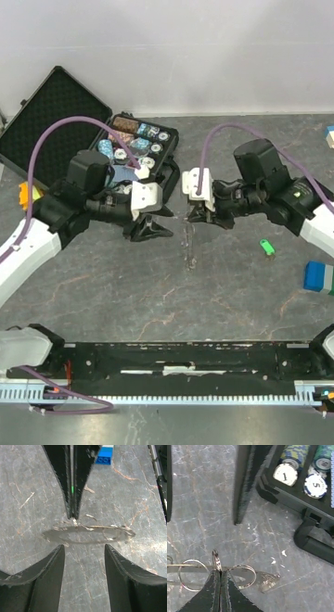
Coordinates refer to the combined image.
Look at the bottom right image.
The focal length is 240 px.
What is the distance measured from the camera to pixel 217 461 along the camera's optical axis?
415 mm

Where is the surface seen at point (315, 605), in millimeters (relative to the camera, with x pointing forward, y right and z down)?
(418, 112, 135)

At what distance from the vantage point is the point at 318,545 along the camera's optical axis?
415 mm

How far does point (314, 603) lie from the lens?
418mm

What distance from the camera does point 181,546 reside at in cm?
36.5

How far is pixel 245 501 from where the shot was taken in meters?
0.136

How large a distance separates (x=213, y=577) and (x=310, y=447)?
1.133 ft

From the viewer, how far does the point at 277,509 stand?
433mm

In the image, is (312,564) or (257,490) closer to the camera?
(257,490)

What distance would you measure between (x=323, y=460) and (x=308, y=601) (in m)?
0.236

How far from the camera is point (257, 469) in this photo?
119 millimetres

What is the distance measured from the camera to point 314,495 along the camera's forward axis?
1.300ft

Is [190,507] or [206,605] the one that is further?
[190,507]

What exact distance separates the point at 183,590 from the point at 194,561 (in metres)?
0.048

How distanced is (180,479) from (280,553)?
21.0 centimetres

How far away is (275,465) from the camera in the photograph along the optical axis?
0.386 metres

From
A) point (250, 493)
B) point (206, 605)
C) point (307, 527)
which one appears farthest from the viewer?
point (307, 527)

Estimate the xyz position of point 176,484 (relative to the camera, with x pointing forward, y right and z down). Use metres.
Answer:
(0.383, -0.121, -0.072)

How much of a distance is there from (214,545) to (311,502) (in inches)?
6.56

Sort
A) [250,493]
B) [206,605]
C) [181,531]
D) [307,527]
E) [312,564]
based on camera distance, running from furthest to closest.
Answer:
[312,564] → [307,527] → [181,531] → [250,493] → [206,605]

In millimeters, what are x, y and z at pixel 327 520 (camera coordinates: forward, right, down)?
(397, 121, -12)

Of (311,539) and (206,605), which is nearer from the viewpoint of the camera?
(206,605)
